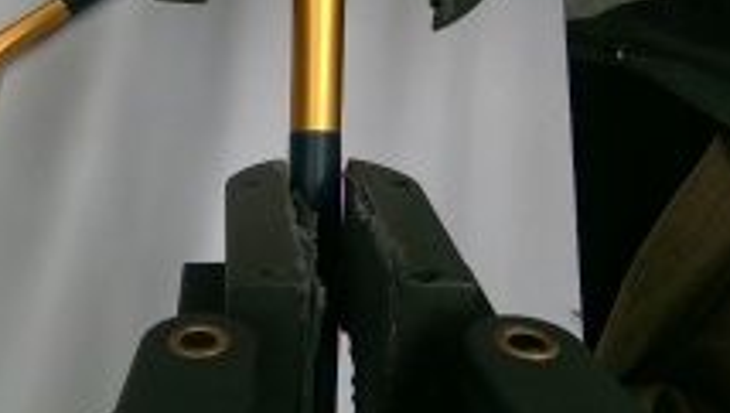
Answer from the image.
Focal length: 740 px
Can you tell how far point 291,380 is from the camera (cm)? Depth: 7.7 centimeters.
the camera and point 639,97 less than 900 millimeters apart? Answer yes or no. Yes.
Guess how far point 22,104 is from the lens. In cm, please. Estimated at 21.6 centimeters.
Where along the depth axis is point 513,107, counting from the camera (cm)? 24.7 centimeters from the camera.
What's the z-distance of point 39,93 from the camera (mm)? Point 39,93 sits about 218 millimeters away.
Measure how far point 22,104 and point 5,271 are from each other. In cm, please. It's about 5.4 centimeters.
